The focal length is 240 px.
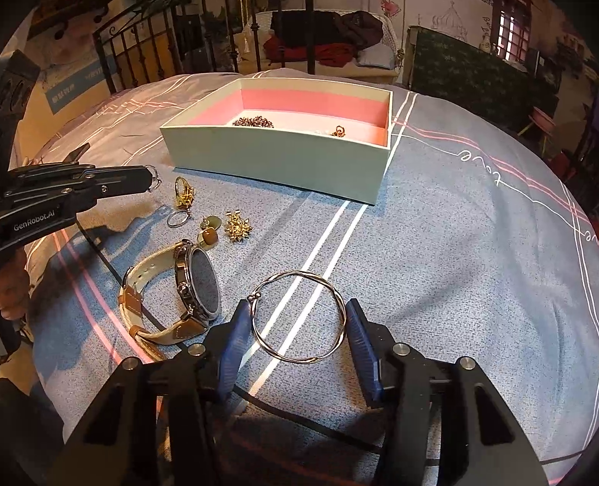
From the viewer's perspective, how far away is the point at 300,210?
0.168m

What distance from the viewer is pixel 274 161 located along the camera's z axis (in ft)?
0.553

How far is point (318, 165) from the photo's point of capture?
158 mm

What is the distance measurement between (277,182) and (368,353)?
5.73 inches

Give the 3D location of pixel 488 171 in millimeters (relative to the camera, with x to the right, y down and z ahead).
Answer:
(216, -82, 196)

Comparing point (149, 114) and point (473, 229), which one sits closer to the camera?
point (473, 229)

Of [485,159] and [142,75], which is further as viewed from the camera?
[142,75]

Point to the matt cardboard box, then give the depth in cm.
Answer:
(274, 165), 17.1 cm

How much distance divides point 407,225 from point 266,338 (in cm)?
12.0

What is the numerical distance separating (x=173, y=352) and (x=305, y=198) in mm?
137

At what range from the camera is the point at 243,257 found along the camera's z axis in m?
0.145

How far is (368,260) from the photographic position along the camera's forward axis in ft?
0.457

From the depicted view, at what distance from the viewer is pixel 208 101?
21.8 cm

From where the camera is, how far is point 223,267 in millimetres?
140

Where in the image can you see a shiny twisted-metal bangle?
[297,315]

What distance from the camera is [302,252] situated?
0.146 metres

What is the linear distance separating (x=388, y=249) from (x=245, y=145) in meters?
0.126

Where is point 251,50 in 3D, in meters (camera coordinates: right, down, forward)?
(-0.200, -0.823, 0.742)

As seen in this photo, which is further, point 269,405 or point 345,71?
point 345,71
